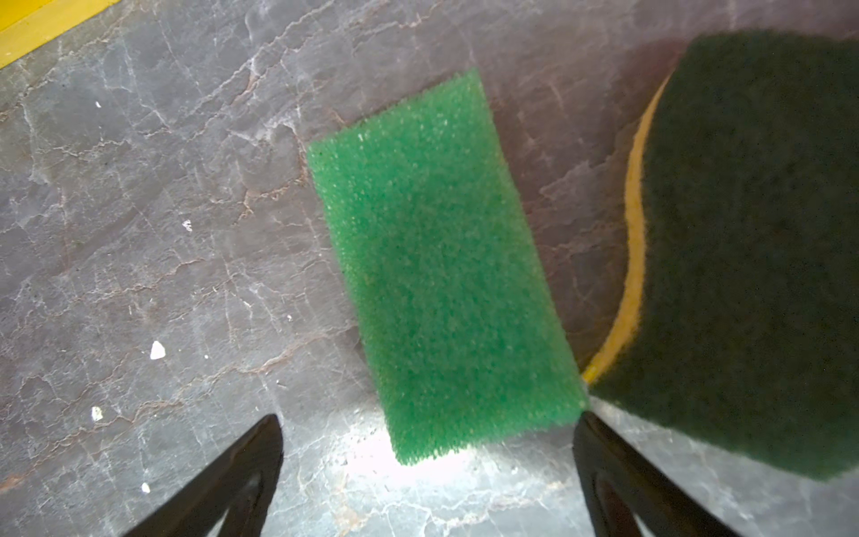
In the direction the gripper is pointing, how far off is the bright green-topped rectangular sponge? Round it.
3 cm.
How much should the claw move across and up or down to aim at the bright green-topped rectangular sponge? Round it.
Right by 1 cm / up by 4 cm.
